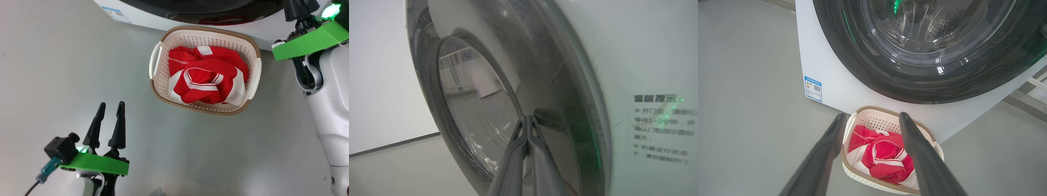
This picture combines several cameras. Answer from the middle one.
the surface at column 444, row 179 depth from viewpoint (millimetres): 728
